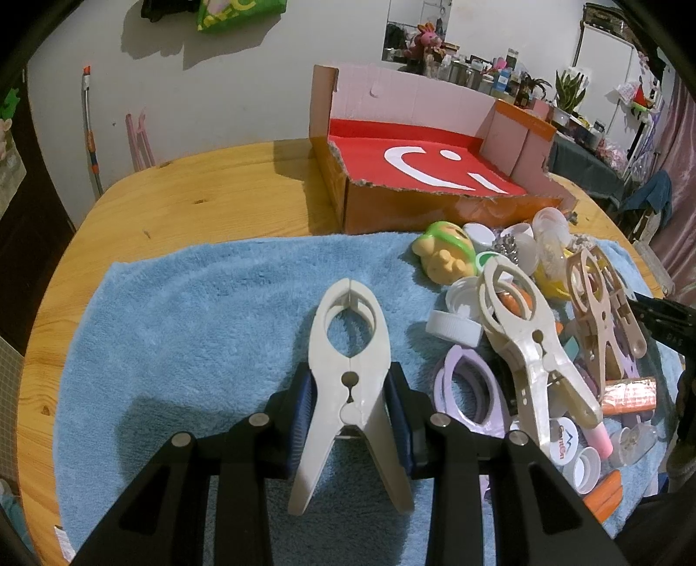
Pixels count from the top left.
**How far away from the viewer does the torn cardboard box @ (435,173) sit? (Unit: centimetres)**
26.7 centimetres.

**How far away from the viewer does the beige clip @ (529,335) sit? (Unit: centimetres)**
10.3 centimetres.

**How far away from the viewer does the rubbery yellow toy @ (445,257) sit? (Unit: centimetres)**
15.2 centimetres.

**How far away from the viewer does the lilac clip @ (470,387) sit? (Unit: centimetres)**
12.2 centimetres.

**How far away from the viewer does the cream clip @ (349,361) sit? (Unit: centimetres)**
11.1 centimetres.

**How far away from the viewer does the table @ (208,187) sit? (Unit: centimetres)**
23.2 centimetres.

